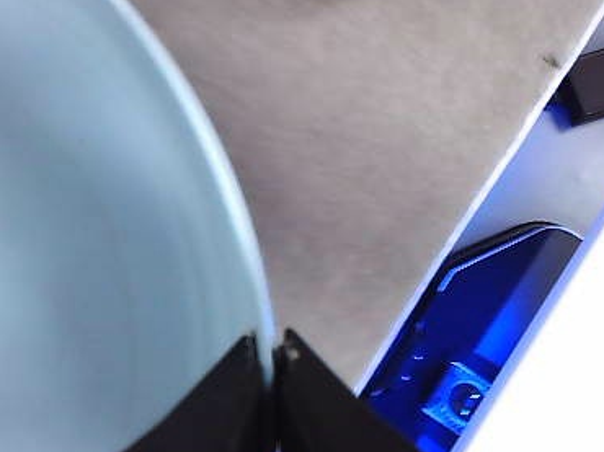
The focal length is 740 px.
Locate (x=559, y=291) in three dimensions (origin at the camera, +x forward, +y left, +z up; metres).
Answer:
(0.317, -0.107, -0.027)

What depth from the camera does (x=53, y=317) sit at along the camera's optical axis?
0.177 metres

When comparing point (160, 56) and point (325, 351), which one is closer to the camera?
point (160, 56)

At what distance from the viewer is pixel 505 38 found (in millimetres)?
366

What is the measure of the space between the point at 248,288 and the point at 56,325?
0.067 m

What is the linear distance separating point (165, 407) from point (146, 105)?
0.218 feet

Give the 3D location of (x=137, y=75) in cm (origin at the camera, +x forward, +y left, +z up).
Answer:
(14.5, 3.3, 3.0)

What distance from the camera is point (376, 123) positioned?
1.183 feet

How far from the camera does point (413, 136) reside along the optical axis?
358mm

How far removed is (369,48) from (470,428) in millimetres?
185

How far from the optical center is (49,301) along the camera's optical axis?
176 mm

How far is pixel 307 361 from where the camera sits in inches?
4.59

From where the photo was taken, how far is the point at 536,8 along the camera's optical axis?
0.369m

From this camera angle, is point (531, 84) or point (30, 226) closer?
point (30, 226)

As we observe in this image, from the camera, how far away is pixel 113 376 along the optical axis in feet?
0.563

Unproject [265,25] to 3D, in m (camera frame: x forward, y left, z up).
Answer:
(0.373, 0.019, 0.102)

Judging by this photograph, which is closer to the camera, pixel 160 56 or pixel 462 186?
pixel 160 56

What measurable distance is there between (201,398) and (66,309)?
0.276 ft

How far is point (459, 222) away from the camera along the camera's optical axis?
352mm

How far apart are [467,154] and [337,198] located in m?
0.065

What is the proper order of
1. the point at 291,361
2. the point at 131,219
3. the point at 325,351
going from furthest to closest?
the point at 325,351, the point at 131,219, the point at 291,361

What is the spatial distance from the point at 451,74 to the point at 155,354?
0.811 feet

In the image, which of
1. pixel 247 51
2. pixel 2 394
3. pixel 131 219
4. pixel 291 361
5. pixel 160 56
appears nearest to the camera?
pixel 291 361
